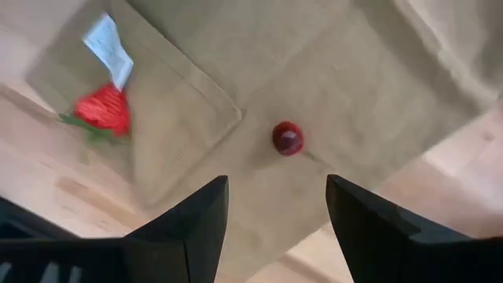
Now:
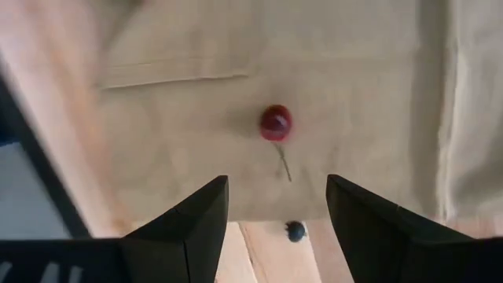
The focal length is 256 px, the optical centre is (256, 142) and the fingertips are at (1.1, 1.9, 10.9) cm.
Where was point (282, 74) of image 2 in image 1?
[267, 96]
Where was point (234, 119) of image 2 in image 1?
[255, 156]
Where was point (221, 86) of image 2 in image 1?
[228, 142]
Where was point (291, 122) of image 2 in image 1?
[299, 128]
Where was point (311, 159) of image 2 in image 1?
[337, 142]
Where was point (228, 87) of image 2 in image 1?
[233, 139]
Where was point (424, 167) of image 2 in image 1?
[436, 78]
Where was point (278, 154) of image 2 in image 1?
[309, 158]
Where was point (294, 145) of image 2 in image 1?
[316, 142]
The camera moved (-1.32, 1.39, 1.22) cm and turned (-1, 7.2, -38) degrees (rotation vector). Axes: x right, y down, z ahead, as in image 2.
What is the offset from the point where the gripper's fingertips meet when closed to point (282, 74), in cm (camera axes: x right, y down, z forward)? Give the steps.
Same point in image 1: (267, 96)
Lens distortion: small
With the camera's turn undone = (267, 96) rotated by (1, -7.2, 38) degrees = (265, 98)
Disparity in y = 98 - 74 = 24 px
Pixels from centre = 98 - 142 = -44 px
Depth = (focal length × move down - pixels from centre × move ahead) / disparity = (256 × 1.39 - (-44) × 1.22) / 24 = (355.84 - (-53.68)) / 24 = 409.52 / 24 = 17.1 cm
Right of the camera = (x - centre x) × depth / focal length = (282 - 256) × 17.1 / 256 = 1.7 cm
Down from the camera = (y - centre y) × depth / focal length = (74 - 142) × 17.1 / 256 = -4.5 cm
From the fingertips = (right, down, depth) - fingertips = (1.7, -4.5, 17.1) - (1.1, 1.9, 10.9) = (0.6, -6.4, 6.2) cm
Between the fingers? no
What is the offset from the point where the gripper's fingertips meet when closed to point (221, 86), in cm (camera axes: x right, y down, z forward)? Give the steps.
Same point in image 1: (228, 142)
Lens distortion: small
With the camera's turn undone = (228, 142) rotated by (1, -7.2, 38) degrees = (205, 110)
Disparity in y = 110 - 86 = 24 px
Pixels from centre = 110 - 142 = -32 px
Depth = (focal length × move down - pixels from centre × move ahead) / disparity = (256 × 1.39 - (-32) × 1.22) / 24 = (355.84 - (-39.04)) / 24 = 394.88 / 24 = 16.5 cm
Right of the camera = (x - centre x) × depth / focal length = (221 - 256) × 16.5 / 256 = -2.3 cm
Down from the camera = (y - centre y) × depth / focal length = (86 - 142) × 16.5 / 256 = -3.6 cm
From the fingertips = (right, down, depth) - fingertips = (-2.3, -3.6, 16.5) - (1.1, 1.9, 10.9) = (-3.4, -5.5, 5.6) cm
Between the fingers? no
